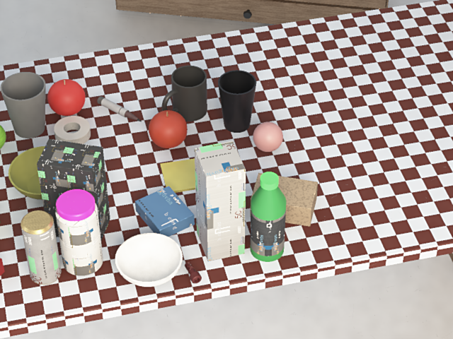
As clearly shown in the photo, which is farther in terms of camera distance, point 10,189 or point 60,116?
point 60,116

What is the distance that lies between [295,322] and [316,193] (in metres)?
0.893

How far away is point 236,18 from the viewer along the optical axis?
3.799 meters

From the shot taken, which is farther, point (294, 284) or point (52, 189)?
point (294, 284)

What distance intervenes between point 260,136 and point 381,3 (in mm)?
1610

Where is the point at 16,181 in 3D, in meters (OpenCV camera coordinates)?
(-0.382, 0.021, 2.138)

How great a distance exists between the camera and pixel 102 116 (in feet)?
7.529

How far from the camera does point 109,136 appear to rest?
7.394 ft

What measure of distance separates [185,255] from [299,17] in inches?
73.27

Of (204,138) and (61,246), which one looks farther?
(204,138)

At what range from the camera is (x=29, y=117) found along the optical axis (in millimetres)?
2206

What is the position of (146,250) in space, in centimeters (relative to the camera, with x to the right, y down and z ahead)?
(-13.8, 14.0, 203.1)

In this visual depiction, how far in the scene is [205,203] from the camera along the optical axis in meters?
1.933

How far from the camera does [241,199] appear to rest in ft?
6.364

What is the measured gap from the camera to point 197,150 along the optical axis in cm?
192.5

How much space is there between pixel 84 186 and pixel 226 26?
1.916 meters

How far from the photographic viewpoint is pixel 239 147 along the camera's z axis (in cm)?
223.2

